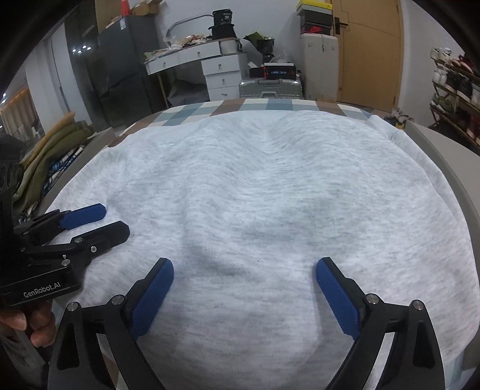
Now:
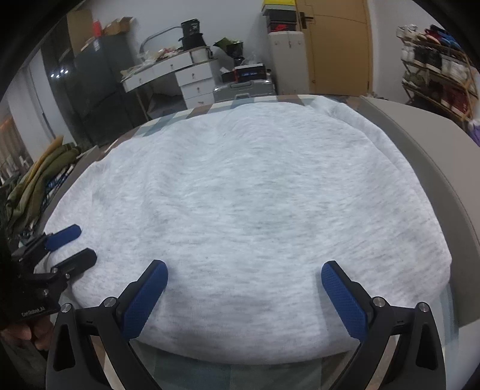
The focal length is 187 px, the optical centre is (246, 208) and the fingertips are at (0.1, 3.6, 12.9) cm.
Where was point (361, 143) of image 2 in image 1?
[423, 182]
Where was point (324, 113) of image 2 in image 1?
[387, 138]
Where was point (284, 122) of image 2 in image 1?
[356, 141]
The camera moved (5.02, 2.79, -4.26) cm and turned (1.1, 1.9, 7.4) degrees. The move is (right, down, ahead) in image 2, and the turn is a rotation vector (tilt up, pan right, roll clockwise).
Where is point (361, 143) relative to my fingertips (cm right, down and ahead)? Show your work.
Same point in image 1: (423, 182)
Lens distortion: too large to triangulate
Estimated depth ≈ 18.7 cm
Right of the camera ≈ 14.2 cm
Down from the camera ≈ -8.1 cm
From the fingertips = (right, down, depth) - fingertips = (14.2, -8.1, 18.7) - (0.1, 3.6, 12.9) = (14.1, -11.7, 5.8) cm
If I closed now, would that point be between the fingertips? no
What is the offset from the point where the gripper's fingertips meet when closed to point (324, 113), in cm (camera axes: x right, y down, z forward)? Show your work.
Same point in image 1: (387, 138)
Lens distortion: too large to triangulate
Estimated depth ≈ 23.9 cm
Right of the camera ≈ 12.0 cm
Down from the camera ≈ -14.5 cm
From the fingertips = (right, down, depth) - fingertips = (12.0, -14.5, 23.9) - (0.1, 3.6, 12.9) = (11.9, -18.1, 11.0) cm
If I closed now, would that point be between the fingertips? no
